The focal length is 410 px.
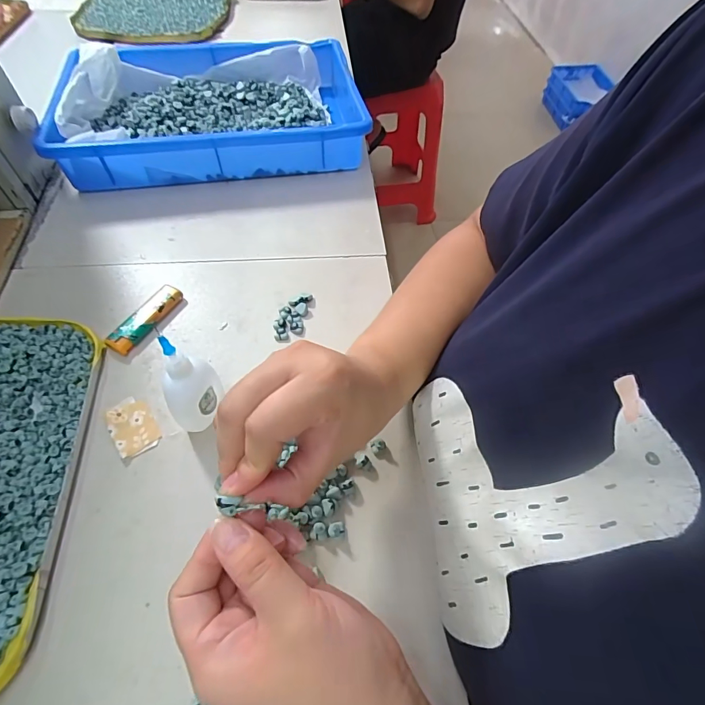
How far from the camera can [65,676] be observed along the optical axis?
238mm

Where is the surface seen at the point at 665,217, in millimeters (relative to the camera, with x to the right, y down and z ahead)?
(132, -57, 172)

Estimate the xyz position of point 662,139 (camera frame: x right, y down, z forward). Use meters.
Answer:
(0.137, -0.094, 0.181)

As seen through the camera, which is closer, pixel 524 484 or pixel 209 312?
pixel 524 484

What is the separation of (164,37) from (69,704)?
0.895 meters

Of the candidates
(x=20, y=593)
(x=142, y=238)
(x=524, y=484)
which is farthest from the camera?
(x=142, y=238)

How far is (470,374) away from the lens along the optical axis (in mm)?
243

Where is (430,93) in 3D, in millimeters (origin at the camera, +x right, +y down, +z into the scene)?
(250, -832, 1313)

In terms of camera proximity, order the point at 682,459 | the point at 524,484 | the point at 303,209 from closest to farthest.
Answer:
1. the point at 682,459
2. the point at 524,484
3. the point at 303,209

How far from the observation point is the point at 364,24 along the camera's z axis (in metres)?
1.282

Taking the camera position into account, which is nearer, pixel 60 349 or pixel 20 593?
pixel 20 593

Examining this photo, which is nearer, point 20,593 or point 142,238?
point 20,593

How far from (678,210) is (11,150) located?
1.936 feet

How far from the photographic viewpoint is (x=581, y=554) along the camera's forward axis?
0.179 m

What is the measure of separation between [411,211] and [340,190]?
3.883 ft

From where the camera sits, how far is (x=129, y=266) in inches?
16.61

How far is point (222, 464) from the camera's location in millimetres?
198

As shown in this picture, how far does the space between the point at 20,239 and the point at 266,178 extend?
0.273 meters

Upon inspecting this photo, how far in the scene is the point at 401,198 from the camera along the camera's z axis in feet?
5.112

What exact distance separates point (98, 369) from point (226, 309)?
11.9cm

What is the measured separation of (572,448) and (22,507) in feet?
1.124

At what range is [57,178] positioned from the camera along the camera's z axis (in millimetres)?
497

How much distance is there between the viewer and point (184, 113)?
1.738 feet
